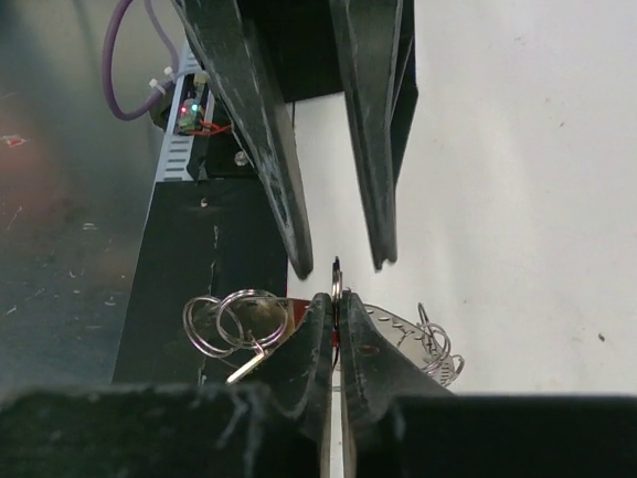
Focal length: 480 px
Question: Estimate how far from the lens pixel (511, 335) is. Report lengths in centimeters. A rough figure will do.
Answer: Approximately 36cm.

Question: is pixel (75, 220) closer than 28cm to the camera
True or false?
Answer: False.

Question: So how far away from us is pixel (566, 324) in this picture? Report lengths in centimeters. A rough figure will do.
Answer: Approximately 37cm.

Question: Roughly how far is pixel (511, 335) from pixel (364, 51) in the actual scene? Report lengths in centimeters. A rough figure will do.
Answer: Approximately 30cm.

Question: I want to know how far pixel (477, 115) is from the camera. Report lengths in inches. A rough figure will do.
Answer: Approximately 19in.

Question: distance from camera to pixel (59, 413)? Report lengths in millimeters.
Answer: Approximately 33mm.

